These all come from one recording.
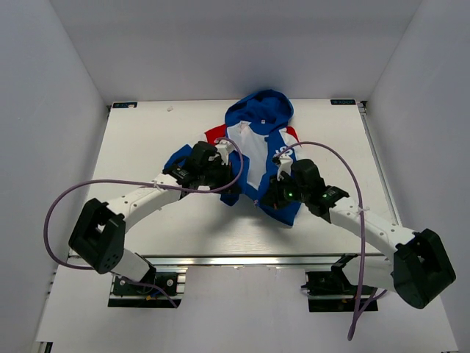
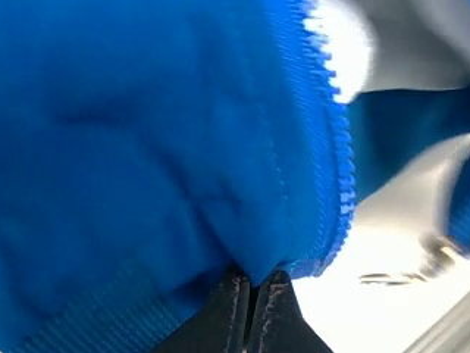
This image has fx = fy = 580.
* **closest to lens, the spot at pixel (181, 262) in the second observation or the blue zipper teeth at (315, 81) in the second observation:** the blue zipper teeth at (315, 81) in the second observation
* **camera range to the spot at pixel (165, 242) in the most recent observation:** 14.8 centimeters
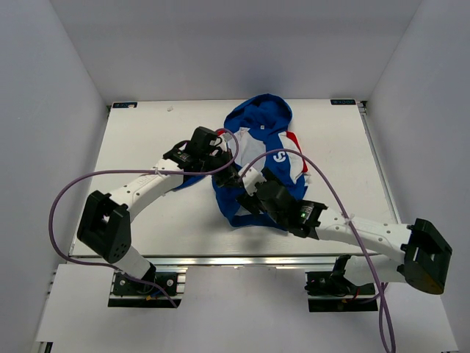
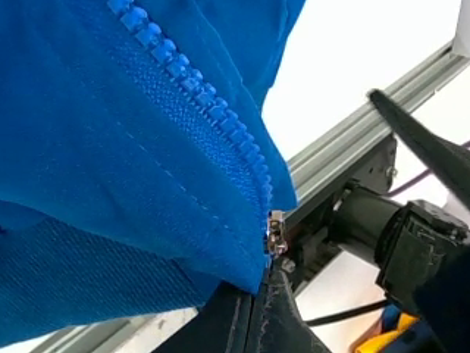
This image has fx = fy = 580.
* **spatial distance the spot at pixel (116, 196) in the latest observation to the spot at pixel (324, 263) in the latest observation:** 48.2 centimeters
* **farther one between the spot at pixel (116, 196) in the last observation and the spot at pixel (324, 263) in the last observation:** the spot at pixel (324, 263) in the last observation
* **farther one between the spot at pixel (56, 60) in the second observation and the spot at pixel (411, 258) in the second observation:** the spot at pixel (411, 258) in the second observation
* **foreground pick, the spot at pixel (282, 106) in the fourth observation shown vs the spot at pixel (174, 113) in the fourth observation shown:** the spot at pixel (174, 113) in the fourth observation shown
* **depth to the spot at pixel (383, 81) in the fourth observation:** 53.7 centimeters
